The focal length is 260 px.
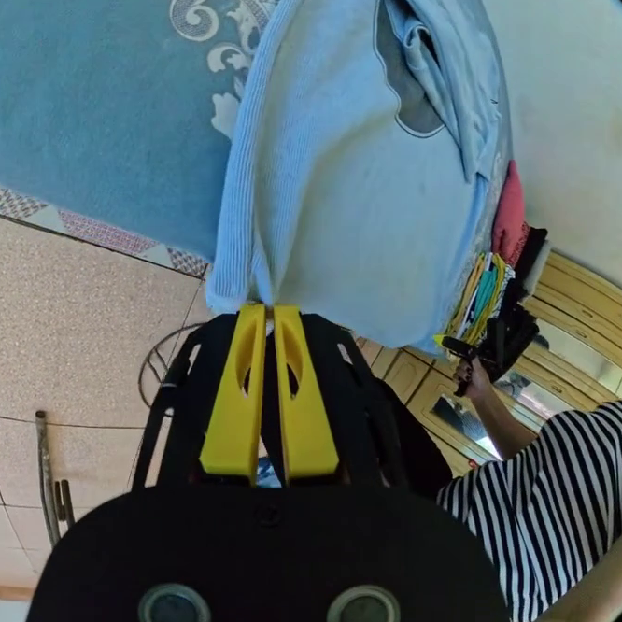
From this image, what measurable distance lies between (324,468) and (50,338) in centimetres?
75.4

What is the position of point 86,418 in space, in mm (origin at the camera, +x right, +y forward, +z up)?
(-701, 585, -349)

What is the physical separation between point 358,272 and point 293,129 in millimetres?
174

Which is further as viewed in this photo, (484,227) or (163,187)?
(484,227)

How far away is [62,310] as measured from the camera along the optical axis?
446 millimetres

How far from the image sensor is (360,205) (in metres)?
0.25

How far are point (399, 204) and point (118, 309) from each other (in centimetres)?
67.6

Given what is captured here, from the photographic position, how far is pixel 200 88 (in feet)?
0.35

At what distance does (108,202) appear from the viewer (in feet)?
0.36

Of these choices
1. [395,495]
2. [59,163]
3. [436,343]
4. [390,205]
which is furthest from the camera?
[436,343]

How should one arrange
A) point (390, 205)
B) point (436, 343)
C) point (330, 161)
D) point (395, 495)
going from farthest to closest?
point (436, 343), point (390, 205), point (330, 161), point (395, 495)

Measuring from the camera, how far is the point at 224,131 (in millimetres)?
128

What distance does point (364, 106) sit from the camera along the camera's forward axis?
0.584 ft

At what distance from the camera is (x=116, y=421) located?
675 mm

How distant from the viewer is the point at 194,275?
695mm

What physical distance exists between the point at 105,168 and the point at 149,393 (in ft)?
2.81

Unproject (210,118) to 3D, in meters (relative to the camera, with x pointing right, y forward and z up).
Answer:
(-0.053, 0.119, 0.112)

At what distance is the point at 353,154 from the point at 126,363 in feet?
2.55

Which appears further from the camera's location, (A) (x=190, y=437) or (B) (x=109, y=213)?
(B) (x=109, y=213)

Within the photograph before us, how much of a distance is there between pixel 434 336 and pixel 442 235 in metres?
0.28

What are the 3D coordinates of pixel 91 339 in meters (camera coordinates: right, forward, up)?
(-0.574, 0.531, -0.075)

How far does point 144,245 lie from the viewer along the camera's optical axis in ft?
1.81

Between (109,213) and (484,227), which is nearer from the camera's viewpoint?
(109,213)
